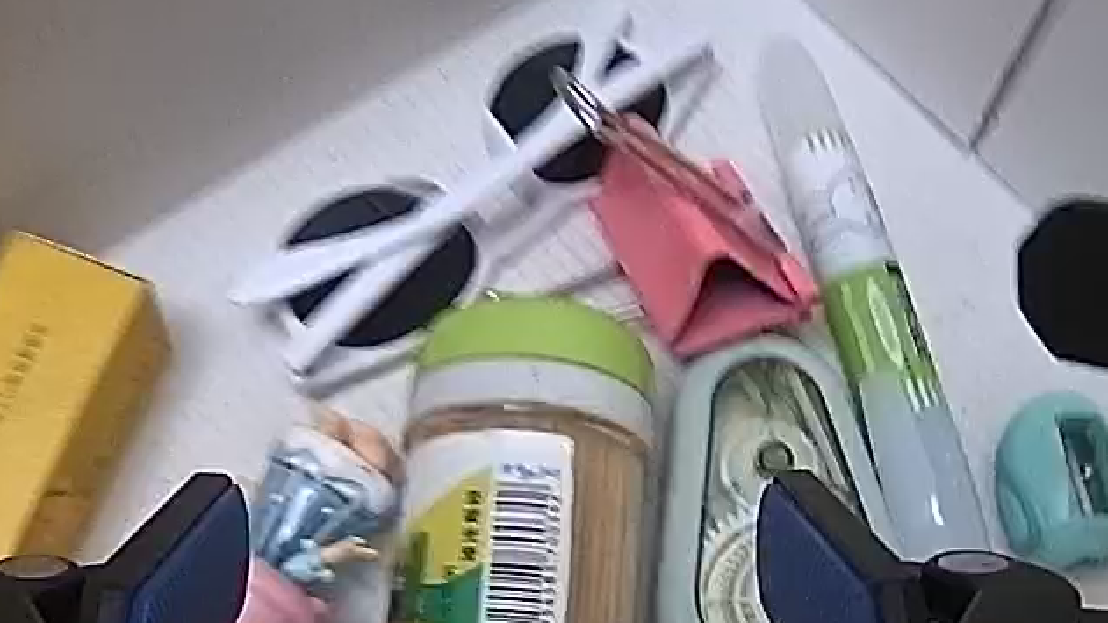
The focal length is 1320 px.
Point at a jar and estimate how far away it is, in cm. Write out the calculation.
Pixel: (532, 415)
Endpoints: (401, 520), (641, 550)
Size in pixels = √((641 - 401)² + (550 - 520)²) = 242 px
Physical size ≈ 4.2 cm
Distance from the camera = focal length × physical size / size in pixels = 1320 × 4.2 / 242 = 22.9 cm
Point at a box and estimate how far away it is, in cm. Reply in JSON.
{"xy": [6, 455], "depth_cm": 22.6}
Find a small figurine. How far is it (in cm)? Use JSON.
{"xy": [327, 486], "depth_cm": 23.8}
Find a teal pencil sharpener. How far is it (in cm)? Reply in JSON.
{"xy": [1068, 494], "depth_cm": 25.0}
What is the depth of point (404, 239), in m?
0.270
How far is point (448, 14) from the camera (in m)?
0.313
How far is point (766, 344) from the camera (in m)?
0.268
